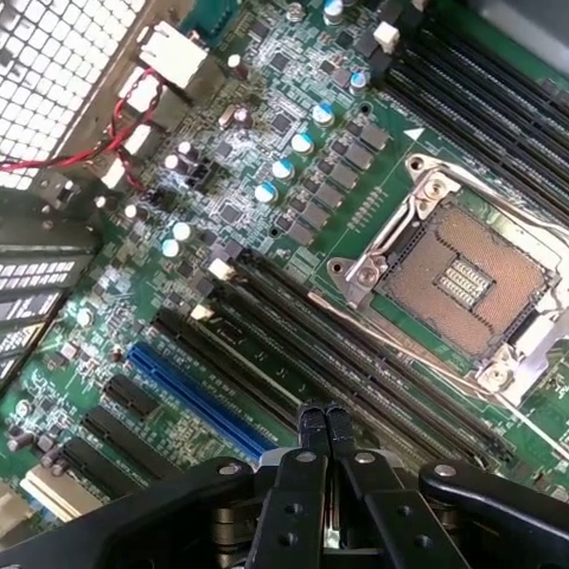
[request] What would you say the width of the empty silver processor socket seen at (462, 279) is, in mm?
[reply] 58 mm
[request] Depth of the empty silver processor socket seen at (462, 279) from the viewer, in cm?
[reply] 20.1 cm from the camera.
